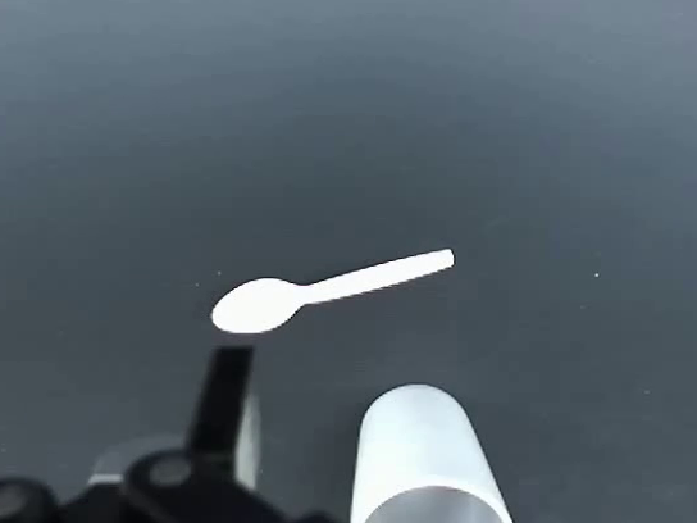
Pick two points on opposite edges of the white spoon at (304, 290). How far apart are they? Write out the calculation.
Physical span ≈ 12.4 cm
Edge pixels: (212, 321), (408, 256)
Span in the image = √((408 − 212)² + (321 − 256)²) = 206 px
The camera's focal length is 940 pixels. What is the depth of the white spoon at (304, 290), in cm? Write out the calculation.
Depth = focal length × physical span / span in the image = 940 × 12.4 / 206 = 56.6 cm
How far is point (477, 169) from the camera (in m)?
0.54
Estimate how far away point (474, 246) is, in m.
0.56
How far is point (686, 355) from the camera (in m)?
0.58
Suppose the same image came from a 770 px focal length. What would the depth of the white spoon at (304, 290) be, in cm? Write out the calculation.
Depth = focal length × physical span / span in the image = 770 × 12.4 / 206 = 46.3 cm
